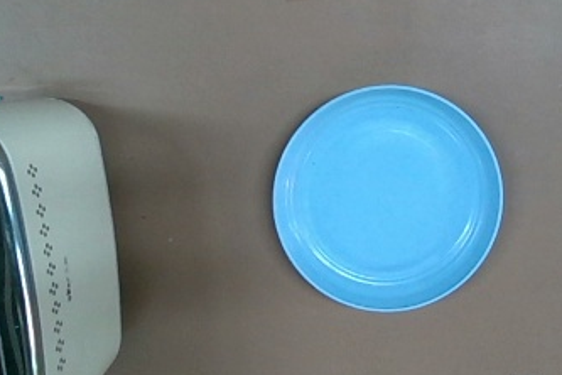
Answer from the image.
(1) Of the two upright gridlines in a rule-of-thirds overlay, which one, left or right, is closer to the blue plate at (387, 183)?
A. left
B. right
Solution: B
(2) Moving the blue plate at (387, 183) the greatest distance sideways to touch a side border, which border, right or left, would it touch?
A. right
B. left
Solution: B
